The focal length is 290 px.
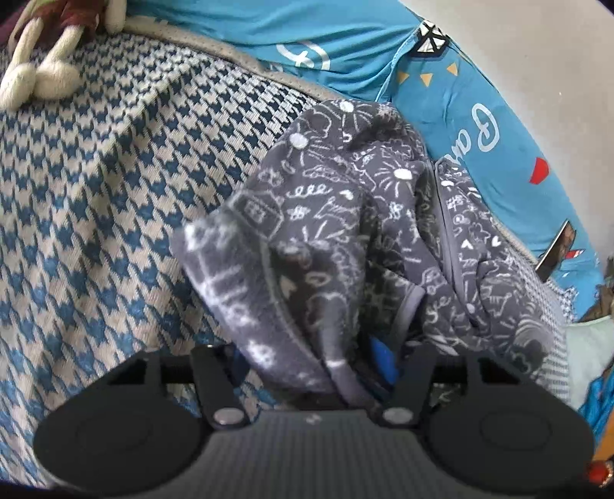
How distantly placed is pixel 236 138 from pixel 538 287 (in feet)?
2.06

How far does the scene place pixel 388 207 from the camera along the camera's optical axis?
0.703ft

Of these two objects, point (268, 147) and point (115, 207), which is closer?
point (115, 207)

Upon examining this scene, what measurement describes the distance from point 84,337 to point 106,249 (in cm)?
5.7

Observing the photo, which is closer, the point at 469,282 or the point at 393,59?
the point at 469,282

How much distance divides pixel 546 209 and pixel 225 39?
2.072ft

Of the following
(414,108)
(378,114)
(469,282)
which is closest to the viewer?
(469,282)

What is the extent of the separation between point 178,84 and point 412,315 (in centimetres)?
28.1

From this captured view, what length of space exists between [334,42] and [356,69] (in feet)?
0.15

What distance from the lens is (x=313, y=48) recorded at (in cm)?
27.6

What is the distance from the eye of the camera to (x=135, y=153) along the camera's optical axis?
0.17 meters

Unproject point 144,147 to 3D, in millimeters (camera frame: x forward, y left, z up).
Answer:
(179, 129, 89)

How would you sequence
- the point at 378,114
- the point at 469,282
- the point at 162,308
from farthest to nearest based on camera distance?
the point at 378,114, the point at 469,282, the point at 162,308

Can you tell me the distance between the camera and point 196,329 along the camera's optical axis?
0.15 m

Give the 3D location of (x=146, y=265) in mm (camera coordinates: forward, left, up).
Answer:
(151, 100, -1)

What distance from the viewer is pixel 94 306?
5.06 inches

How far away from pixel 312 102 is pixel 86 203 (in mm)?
265

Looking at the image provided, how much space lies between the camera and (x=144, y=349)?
0.13 meters

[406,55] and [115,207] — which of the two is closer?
[115,207]

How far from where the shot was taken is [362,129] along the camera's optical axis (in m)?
0.26

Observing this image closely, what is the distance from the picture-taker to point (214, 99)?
0.746 ft

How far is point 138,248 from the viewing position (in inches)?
6.08

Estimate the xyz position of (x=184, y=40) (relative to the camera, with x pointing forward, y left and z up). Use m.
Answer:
(0.231, 0.149, 0.258)
